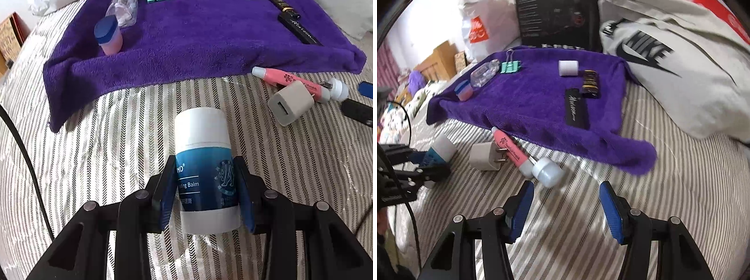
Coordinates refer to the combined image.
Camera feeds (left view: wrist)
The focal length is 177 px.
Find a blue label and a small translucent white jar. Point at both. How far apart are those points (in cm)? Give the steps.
Blue label: pixel (205, 166), depth ≈ 9.3 cm
Small translucent white jar: pixel (338, 88), depth ≈ 14.5 cm
Offset in the image plane ≈ 15.1 cm
Depth offset = 14.5 - 9.3 = 5.2 cm
Straight-line distance = √(offset in the image plane² + depth offset²) = √(15.1² + 5.2²) = 16.0 cm
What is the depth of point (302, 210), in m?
0.07
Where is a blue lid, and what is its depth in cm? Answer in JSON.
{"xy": [108, 37], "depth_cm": 13.4}
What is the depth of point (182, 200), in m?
0.09
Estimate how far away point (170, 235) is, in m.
0.10
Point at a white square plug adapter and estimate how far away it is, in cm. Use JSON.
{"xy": [290, 104], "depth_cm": 12.5}
